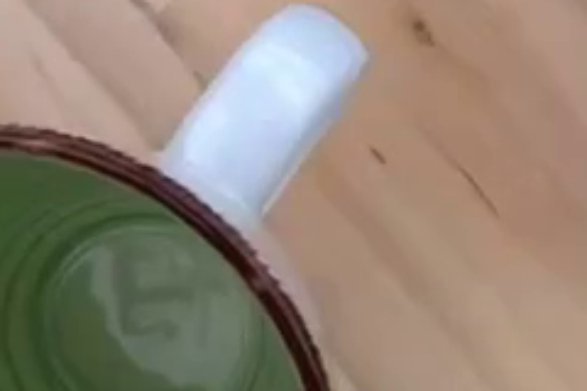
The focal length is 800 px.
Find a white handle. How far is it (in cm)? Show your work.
Location: (275, 98)
Edge pixels: (219, 75), (314, 143)
Apparent span = sqrt((314 - 219)**2 + (143 - 75)**2) = 117 px
Actual span ~ 1.8 cm
Distance from the camera = focal length * actual span / apparent span = 800 * 1.8 / 117 = 12.3 cm
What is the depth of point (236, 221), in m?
0.119
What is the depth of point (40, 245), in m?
0.147
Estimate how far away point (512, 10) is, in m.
0.194
